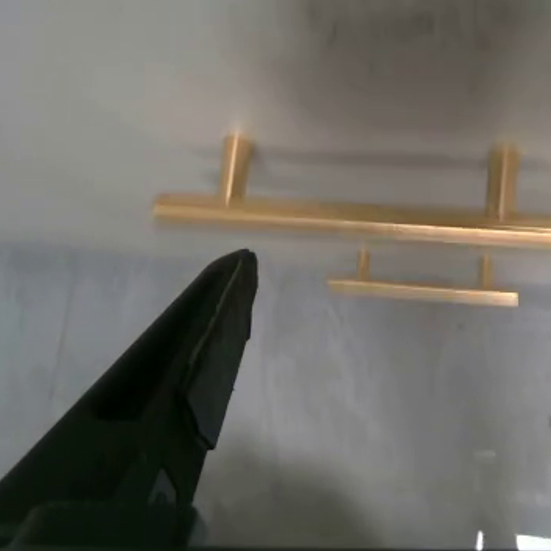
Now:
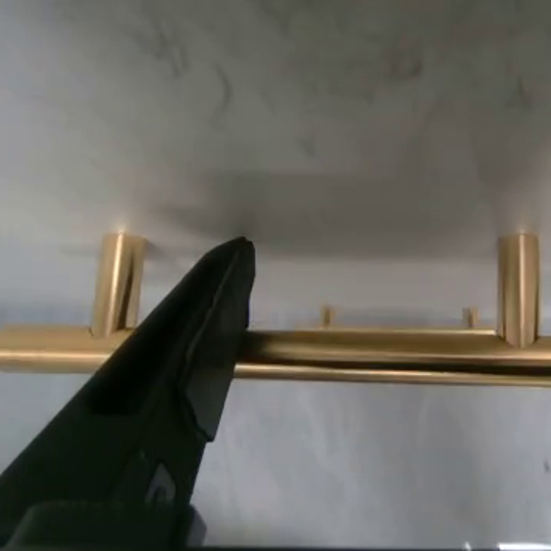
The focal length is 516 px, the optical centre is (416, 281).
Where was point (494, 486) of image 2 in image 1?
[501, 436]
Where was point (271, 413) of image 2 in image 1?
[307, 359]
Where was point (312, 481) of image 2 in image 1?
[340, 421]
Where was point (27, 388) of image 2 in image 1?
[98, 324]
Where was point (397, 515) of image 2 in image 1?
[413, 456]
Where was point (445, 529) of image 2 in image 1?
[455, 471]
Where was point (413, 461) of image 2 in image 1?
[430, 409]
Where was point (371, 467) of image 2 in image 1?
[392, 412]
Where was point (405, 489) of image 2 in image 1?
[422, 433]
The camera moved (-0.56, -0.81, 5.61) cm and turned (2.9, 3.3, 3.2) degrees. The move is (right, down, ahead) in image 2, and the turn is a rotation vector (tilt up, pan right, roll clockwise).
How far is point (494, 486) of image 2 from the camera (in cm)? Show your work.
In image 1: (501, 436)
Lens distortion: small
Corrected for the turn = (501, 436) rotated by (-2.9, -3.3, -3.2) degrees = (481, 459)
Parallax in y = 459 - 486 = -27 px
Pixels from centre = 459 - 281 = 178 px
Depth = (focal length * move down - pixels from centre * move ahead) / parallax = (516 * (-0.81) - 178 * 5.61) / (-27) = (-417.96 - 998.58) / (-27) = -1416.54 / (-27) = 52.5 cm
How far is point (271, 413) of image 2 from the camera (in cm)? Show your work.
In image 1: (307, 359)
Lens distortion: small
Corrected for the turn = (307, 359) rotated by (-2.9, -3.3, -3.2) degrees = (280, 394)
Parallax in y = 394 - 413 = -19 px
Pixels from centre = 394 - 281 = 113 px
Depth = (focal length * move down - pixels from centre * move ahead) / parallax = (516 * (-0.81) - 113 * 5.61) / (-19) = (-417.96 - 633.93) / (-19) = -1051.89 / (-19) = 55.4 cm
